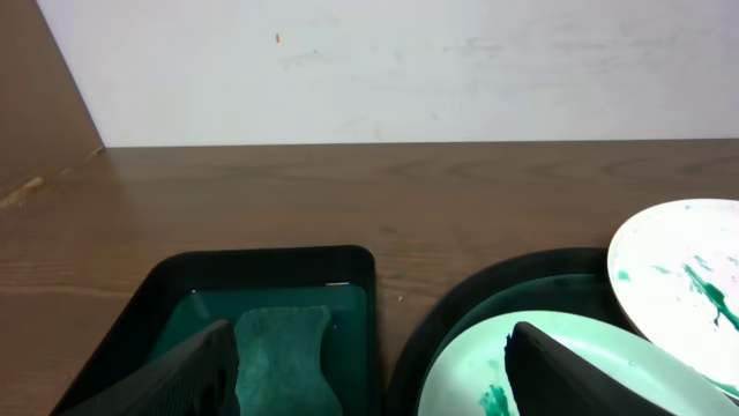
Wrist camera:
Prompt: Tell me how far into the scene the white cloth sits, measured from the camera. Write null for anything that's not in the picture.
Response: null

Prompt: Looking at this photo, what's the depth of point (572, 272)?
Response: 33.8 cm

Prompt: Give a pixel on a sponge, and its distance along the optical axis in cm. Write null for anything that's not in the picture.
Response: (283, 347), 25.8 cm

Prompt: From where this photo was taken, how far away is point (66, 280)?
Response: 37.5 cm

